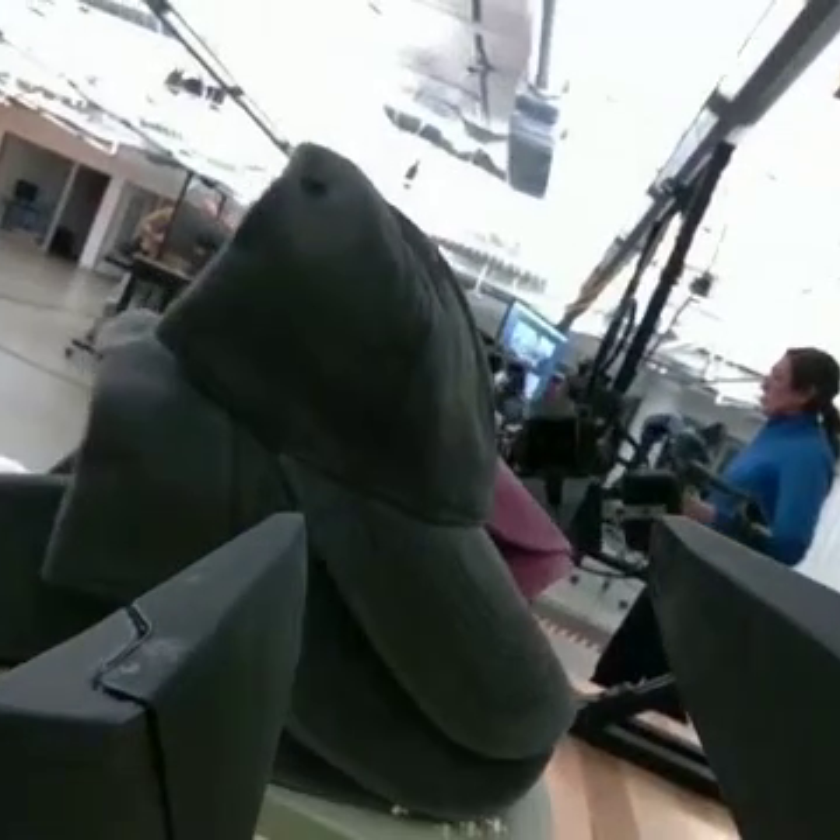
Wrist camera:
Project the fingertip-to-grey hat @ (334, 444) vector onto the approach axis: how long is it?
107 mm
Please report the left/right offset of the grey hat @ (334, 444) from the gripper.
left: 31 mm
